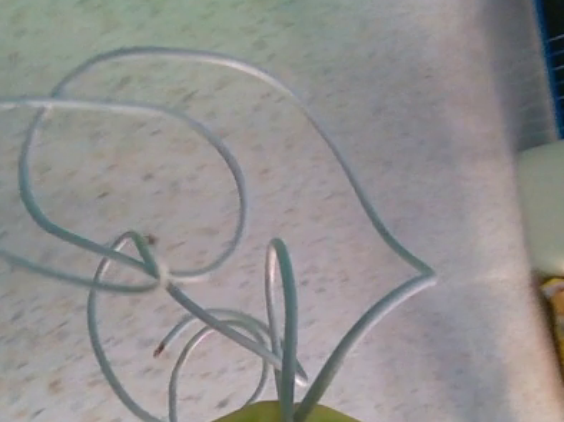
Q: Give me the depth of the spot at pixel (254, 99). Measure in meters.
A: 0.255 meters.
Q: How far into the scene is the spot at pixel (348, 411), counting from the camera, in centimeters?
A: 26.6 centimeters.
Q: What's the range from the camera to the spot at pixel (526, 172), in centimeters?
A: 49.5 centimeters.
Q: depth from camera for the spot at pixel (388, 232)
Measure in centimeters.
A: 31.6 centimeters.
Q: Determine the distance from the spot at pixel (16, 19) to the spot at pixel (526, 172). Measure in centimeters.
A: 43.9 centimeters.
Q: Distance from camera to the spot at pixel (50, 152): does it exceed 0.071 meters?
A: Yes.
